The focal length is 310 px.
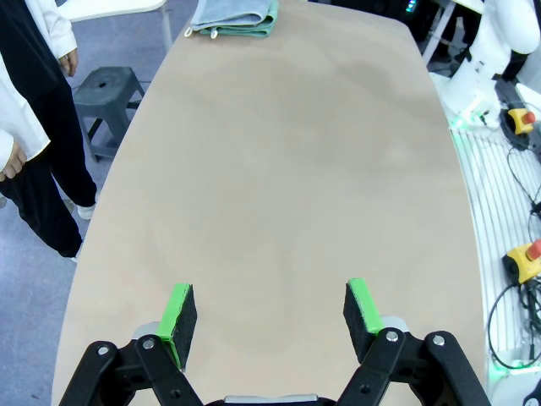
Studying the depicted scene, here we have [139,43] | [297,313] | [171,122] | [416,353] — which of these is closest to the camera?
[416,353]

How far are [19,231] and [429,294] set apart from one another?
181.9cm

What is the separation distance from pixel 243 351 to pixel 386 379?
11.60 inches

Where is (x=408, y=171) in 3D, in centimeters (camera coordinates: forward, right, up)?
(47.5, 23.2, 6.3)

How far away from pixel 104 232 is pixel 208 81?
334 millimetres

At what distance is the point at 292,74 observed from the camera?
0.56m

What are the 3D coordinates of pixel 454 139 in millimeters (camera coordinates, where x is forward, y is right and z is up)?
(714, 501, 187)

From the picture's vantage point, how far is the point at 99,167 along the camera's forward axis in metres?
1.48

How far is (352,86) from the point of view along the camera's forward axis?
0.56 metres

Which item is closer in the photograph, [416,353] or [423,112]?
[416,353]

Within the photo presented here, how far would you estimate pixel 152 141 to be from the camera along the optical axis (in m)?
0.47

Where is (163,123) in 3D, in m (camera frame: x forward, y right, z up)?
(0.486, -0.180, 0.144)

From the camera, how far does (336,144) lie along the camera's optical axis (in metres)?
0.49

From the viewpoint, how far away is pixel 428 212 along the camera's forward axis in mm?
440

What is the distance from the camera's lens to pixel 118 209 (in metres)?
0.41

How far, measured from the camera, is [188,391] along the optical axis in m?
0.07

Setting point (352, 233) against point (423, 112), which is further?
point (423, 112)

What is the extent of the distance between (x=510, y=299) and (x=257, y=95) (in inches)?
27.54

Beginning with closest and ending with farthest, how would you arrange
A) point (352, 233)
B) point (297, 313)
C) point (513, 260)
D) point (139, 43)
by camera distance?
point (297, 313) → point (352, 233) → point (513, 260) → point (139, 43)

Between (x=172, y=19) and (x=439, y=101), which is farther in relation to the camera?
(x=172, y=19)

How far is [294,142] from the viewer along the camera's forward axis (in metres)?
0.48

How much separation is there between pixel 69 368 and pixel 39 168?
0.65 m

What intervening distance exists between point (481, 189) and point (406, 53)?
0.39m
